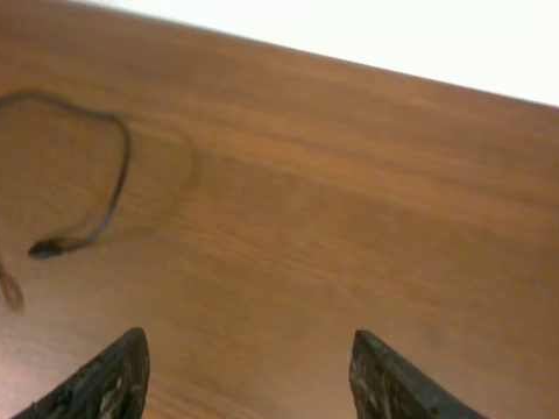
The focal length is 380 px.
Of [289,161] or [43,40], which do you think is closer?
[289,161]

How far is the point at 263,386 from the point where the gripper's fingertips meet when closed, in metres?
0.295

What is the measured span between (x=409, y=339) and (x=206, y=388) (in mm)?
198

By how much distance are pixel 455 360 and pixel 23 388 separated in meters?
0.423

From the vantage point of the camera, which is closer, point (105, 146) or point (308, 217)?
point (308, 217)

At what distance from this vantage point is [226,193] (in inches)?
15.95

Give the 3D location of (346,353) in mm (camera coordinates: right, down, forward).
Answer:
(63, 136, 363)

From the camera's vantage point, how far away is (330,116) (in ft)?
1.387

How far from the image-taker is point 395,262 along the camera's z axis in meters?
0.382

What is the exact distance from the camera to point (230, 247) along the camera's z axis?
15.40 inches

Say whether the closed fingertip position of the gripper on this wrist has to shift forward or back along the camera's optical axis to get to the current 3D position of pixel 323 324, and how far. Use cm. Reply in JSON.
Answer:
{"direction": "forward", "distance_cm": 27.5}

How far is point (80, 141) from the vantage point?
1.400 ft

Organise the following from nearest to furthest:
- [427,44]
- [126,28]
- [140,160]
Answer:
[427,44] < [140,160] < [126,28]

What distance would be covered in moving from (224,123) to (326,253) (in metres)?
0.183

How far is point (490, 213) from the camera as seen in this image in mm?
391

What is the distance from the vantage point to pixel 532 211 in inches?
15.39

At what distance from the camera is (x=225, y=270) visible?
0.385 meters

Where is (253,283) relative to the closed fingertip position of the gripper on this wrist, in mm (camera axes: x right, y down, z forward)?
(-19, 40, 287)

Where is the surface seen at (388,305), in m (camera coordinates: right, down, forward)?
(0.104, 0.092, 0.373)

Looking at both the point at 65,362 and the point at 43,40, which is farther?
the point at 43,40

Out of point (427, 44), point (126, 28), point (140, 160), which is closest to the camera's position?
point (427, 44)

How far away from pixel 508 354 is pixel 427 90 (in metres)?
0.276

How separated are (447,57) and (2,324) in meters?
0.539

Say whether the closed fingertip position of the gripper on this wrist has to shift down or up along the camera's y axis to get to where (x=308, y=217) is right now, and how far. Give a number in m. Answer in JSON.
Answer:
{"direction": "up", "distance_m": 0.027}

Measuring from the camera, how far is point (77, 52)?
457mm

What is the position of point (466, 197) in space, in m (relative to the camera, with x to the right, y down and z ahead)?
(0.188, -0.012, 0.396)

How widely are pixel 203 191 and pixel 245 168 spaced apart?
52 mm
